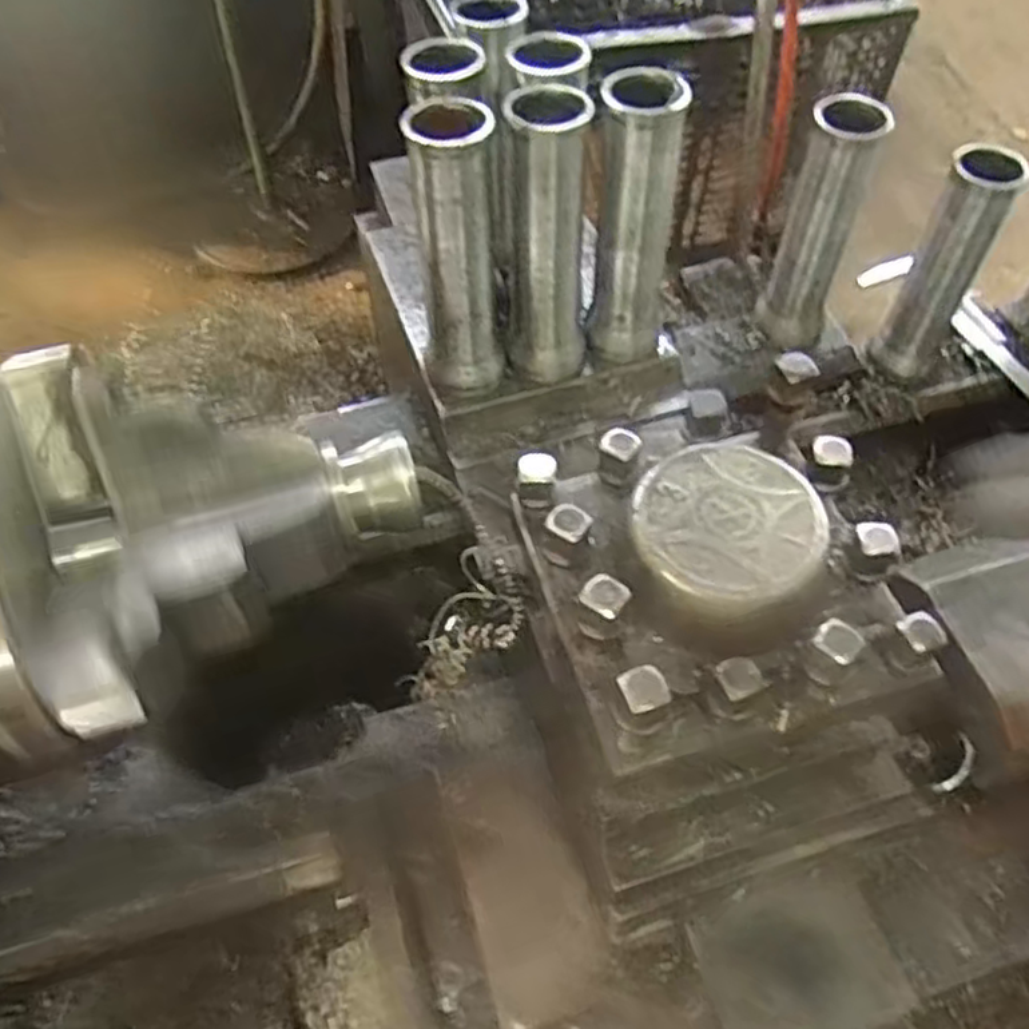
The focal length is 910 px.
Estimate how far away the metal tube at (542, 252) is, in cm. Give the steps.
Edges: (546, 82), (546, 383)
Physical size: about 19.9 cm
Size in pixels = 383 - 82 = 301 px
Depth = focal length * physical size / size in pixels = 910 * 19.9 / 301 = 60.2 cm
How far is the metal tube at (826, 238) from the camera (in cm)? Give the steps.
Edges: (861, 94), (773, 349)
Physical size: about 20.6 cm
Size in pixels = sqrt((861 - 773)^2 + (349 - 94)^2) = 270 px
Depth = focal length * physical size / size in pixels = 910 * 20.6 / 270 = 69.4 cm
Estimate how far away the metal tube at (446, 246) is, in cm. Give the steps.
Edges: (448, 97), (460, 394)
Physical size: about 19.3 cm
Size in pixels = sqrt((460 - 448)^2 + (394 - 97)^2) = 297 px
Depth = focal length * physical size / size in pixels = 910 * 19.3 / 297 = 59.1 cm
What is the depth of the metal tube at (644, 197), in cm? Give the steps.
Edges: (646, 65), (631, 362)
Physical size: about 19.7 cm
Size in pixels = sqrt((646 - 631)^2 + (362 - 65)^2) = 297 px
Depth = focal length * physical size / size in pixels = 910 * 19.7 / 297 = 60.4 cm
